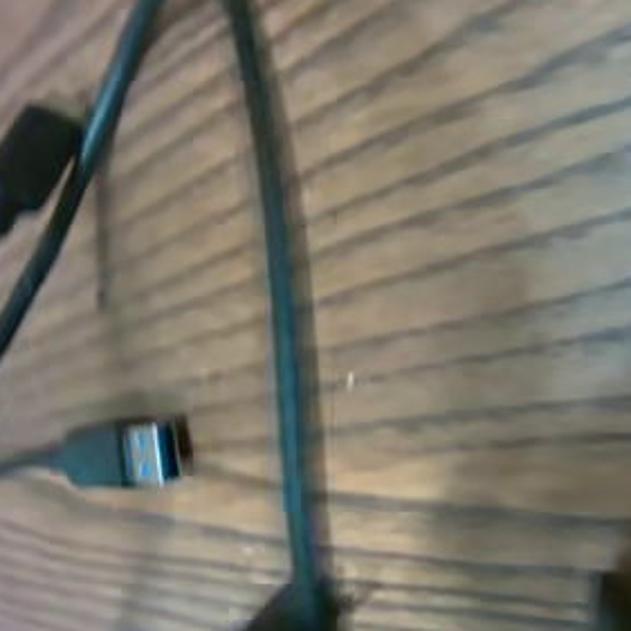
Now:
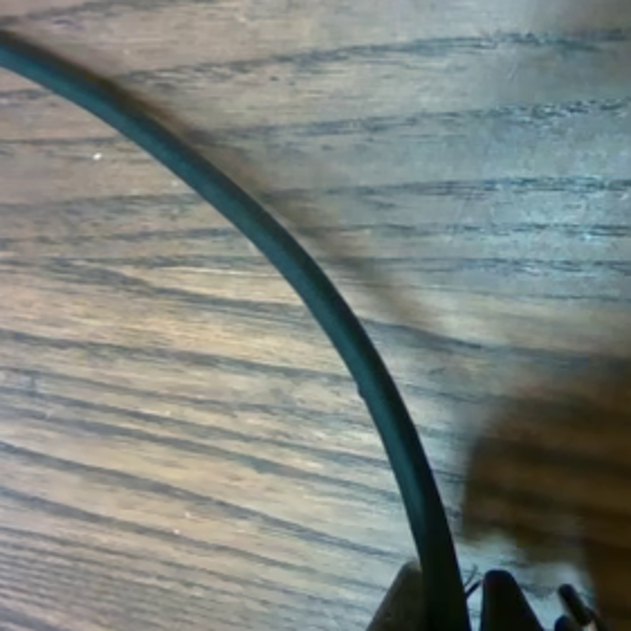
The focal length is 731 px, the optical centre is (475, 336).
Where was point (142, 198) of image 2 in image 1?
out of view
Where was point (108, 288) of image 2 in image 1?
out of view
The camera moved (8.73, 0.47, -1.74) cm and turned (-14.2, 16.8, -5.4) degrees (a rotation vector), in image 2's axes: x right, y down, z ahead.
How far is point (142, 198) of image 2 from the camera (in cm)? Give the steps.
Same point in image 1: out of view, so can't triangulate
Estimated depth ≈ 10.3 cm
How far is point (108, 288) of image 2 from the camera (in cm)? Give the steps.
Same point in image 1: out of view, so can't triangulate
Estimated depth ≈ 11.0 cm
